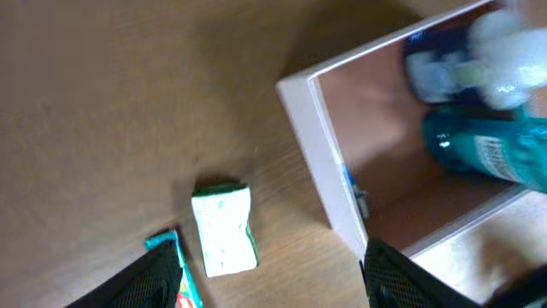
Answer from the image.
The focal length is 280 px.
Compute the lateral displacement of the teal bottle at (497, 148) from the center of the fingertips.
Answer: Right 20.5 centimeters.
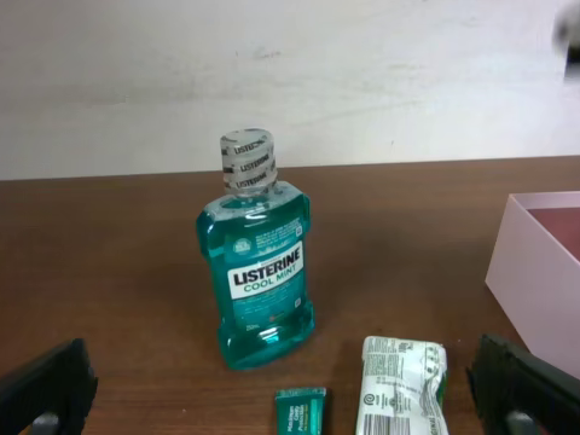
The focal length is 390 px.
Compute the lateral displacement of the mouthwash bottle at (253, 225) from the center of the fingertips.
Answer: Left 1.9 centimeters.
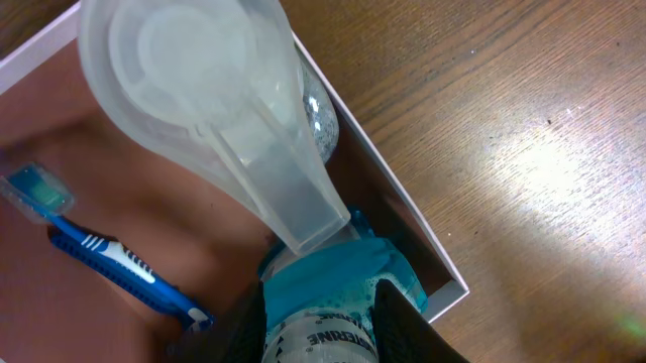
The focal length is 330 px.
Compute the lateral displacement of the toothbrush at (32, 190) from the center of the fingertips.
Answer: Left 17.8 centimeters.
